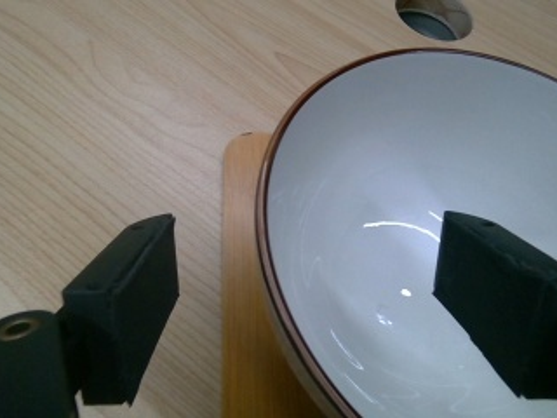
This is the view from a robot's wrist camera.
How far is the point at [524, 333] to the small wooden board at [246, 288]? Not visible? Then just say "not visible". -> The segment joining the point at [524, 333] and the small wooden board at [246, 288] has a length of 3.6 inches.
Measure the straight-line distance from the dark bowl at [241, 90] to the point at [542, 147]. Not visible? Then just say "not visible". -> not visible
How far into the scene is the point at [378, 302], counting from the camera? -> The depth of the point at [378, 302] is 5.6 inches.
